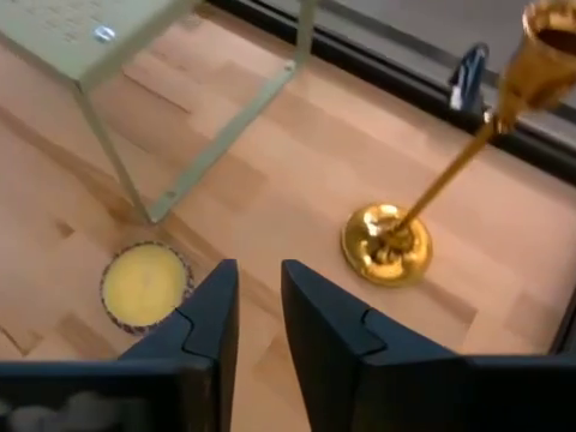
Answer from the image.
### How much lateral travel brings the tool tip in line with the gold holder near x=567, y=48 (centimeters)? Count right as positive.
+10.1

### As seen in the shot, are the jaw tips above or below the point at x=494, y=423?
above

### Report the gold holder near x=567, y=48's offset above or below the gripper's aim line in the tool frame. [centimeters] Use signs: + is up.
+6.2

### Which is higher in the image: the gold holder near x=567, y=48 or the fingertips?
the gold holder near x=567, y=48

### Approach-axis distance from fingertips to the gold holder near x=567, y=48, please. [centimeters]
4.5

